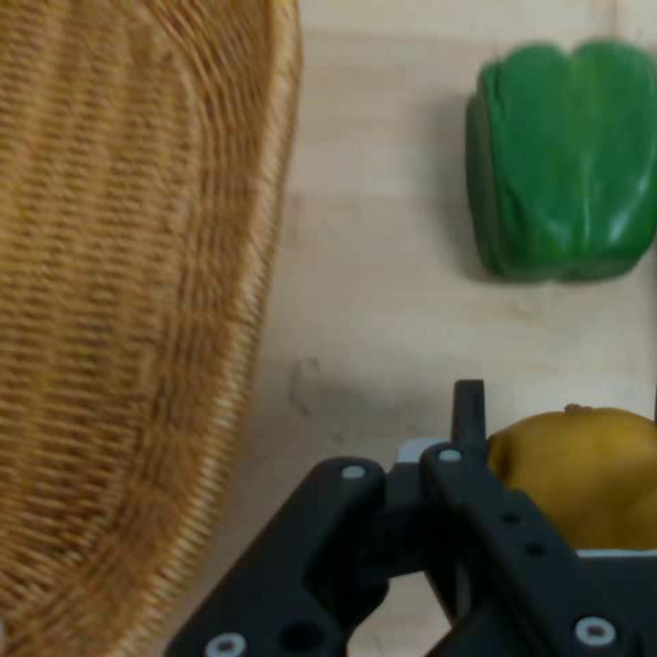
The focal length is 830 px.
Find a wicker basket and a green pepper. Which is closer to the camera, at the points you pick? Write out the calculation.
Wicker basket: pixel (147, 110), depth: about 33.2 cm
Green pepper: pixel (564, 129), depth: about 28.6 cm
Compare the depths: 28.6 < 33.2
Answer: green pepper
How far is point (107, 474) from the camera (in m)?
0.294
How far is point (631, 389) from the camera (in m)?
0.320
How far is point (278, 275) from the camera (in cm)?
32.5
